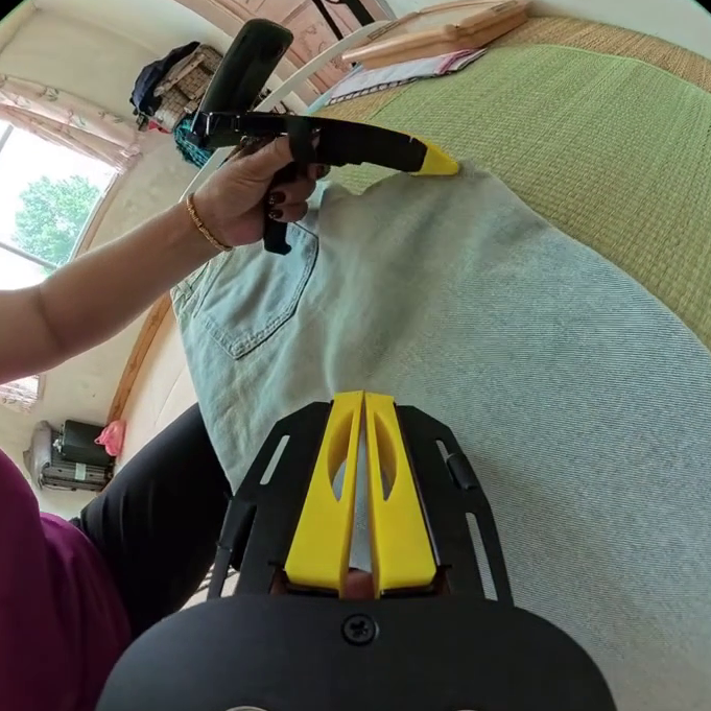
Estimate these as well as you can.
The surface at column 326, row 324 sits 0.27 metres from the camera.
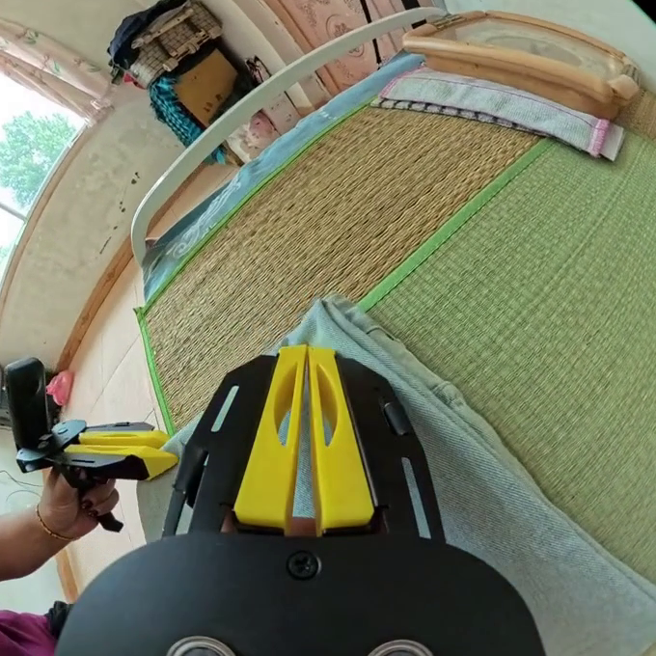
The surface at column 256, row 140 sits 1.48 metres from the camera.
